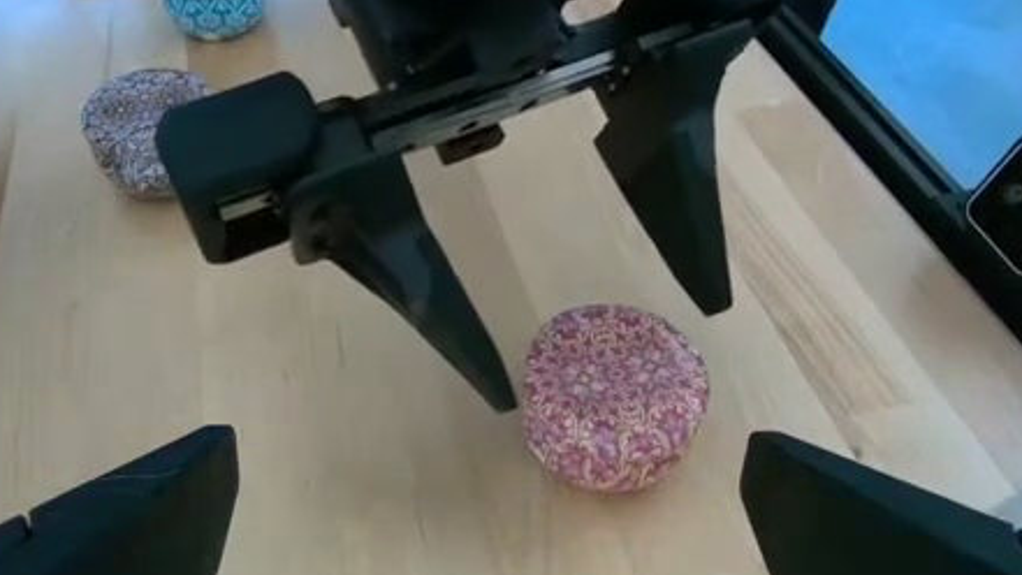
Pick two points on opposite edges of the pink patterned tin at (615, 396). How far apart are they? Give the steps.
Real span ≈ 6.7 cm
Edges: (615, 304), (615, 492)
Span in the image = 492 - 304 = 188 px
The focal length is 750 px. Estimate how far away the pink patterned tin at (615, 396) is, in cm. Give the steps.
Distance from the camera = focal length · real span / span in the image = 750 · 6.7 / 188 = 26.7 cm
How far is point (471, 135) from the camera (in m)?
0.236
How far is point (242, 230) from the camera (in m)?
0.207
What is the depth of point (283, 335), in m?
0.319
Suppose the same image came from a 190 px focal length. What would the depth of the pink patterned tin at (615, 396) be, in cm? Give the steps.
Distance from the camera = focal length · real span / span in the image = 190 · 6.7 / 188 = 6.8 cm
